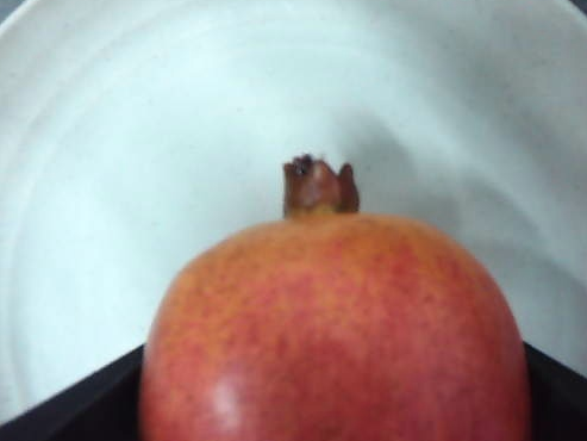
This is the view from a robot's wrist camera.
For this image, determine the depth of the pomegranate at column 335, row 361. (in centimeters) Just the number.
7.9

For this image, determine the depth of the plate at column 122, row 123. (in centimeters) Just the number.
16.3

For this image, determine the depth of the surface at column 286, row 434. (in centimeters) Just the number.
7.6

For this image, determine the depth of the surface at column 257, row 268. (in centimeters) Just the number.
9.0

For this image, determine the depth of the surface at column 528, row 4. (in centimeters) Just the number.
12.0

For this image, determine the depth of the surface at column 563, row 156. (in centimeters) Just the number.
13.2

